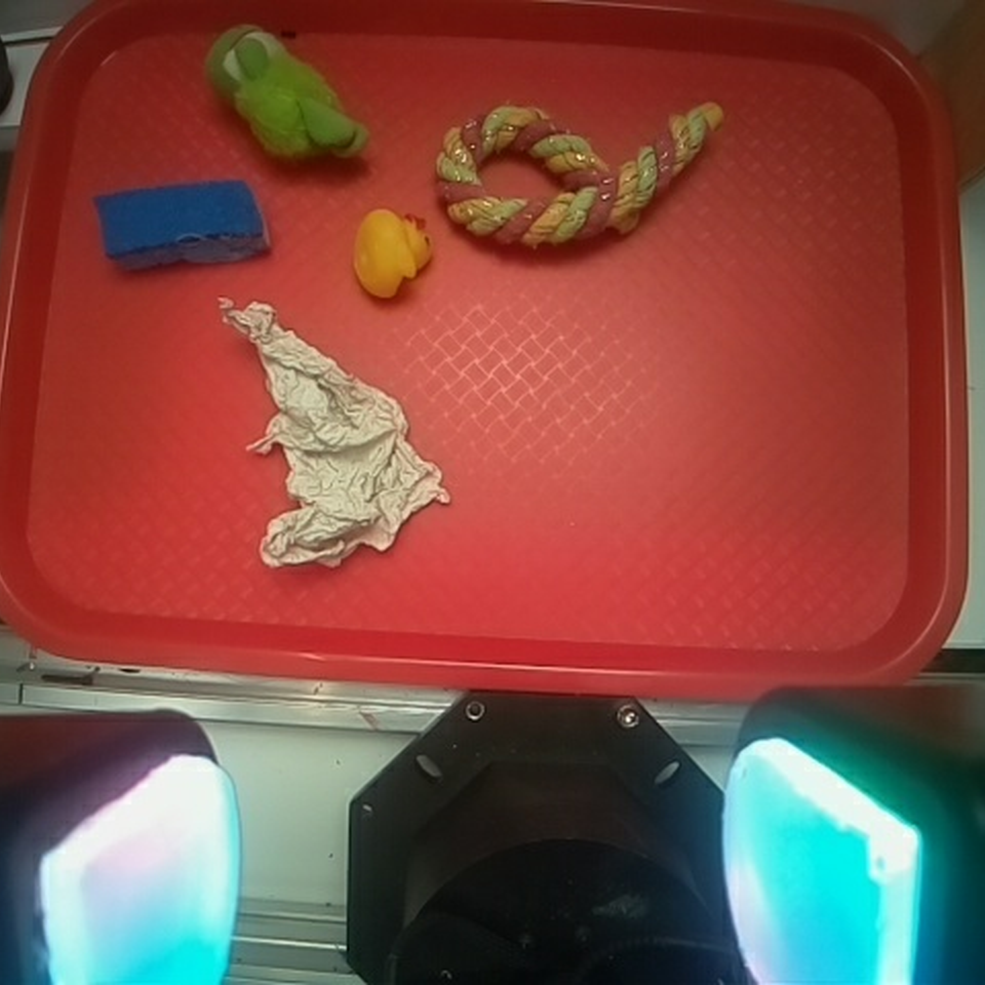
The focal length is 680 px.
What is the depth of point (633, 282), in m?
0.291
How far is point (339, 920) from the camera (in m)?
0.279
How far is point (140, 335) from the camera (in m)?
0.294
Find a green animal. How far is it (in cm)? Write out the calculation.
Pixel: (294, 113)
Edges: (251, 126), (316, 72)
Size in pixels = √((316 − 251)² + (126 − 72)²) = 85 px
True size ≈ 3.4 cm
Distance = focal length × true size ÷ size in pixels = 680 × 3.4 ÷ 85 = 27.2 cm
